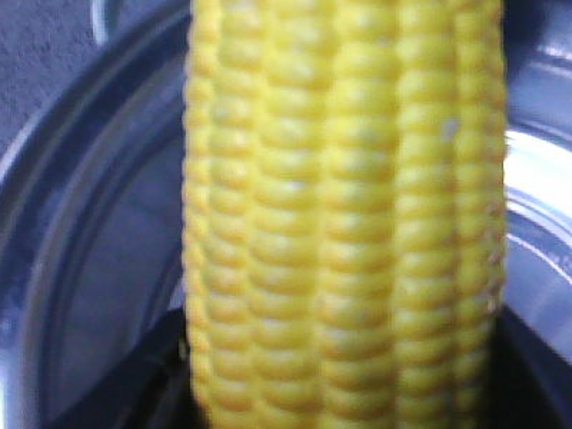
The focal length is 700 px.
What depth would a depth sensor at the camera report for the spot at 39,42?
~36.3 cm
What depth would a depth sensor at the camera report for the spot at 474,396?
~9.4 cm
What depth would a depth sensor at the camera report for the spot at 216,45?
~9.0 cm
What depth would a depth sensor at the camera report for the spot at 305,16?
~8.3 cm
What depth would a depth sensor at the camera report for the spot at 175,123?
~20.1 cm
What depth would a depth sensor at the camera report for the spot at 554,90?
~21.5 cm
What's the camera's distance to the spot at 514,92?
~22.3 cm
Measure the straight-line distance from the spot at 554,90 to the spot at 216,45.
~15.7 cm
